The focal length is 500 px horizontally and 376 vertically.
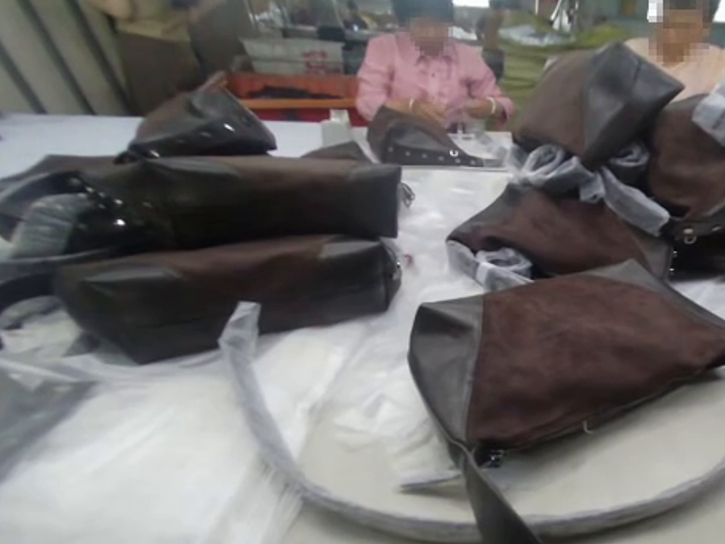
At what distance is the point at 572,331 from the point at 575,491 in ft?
0.593

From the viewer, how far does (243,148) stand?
3.020 feet

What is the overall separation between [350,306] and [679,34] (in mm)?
1546

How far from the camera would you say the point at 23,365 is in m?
0.604

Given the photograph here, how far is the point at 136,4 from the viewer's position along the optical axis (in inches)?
91.79

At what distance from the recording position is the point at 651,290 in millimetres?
461

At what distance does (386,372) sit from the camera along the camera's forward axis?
0.540 meters

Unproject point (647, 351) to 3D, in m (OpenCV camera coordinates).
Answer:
(0.248, 0.092, 0.391)

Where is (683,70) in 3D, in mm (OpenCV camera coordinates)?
(955, -833, 1400)

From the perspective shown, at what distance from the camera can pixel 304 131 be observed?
54.85 inches

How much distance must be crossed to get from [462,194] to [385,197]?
1.430 feet

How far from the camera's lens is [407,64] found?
66.49 inches

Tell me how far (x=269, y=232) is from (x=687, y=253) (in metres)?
0.536

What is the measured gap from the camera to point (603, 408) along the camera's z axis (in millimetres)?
378

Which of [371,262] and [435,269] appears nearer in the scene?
[371,262]

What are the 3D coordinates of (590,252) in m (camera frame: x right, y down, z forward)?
(0.282, -0.038, 0.591)

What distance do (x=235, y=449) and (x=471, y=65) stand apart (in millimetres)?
1718

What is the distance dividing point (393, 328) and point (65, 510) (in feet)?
1.093

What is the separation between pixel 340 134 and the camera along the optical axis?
1.417 metres
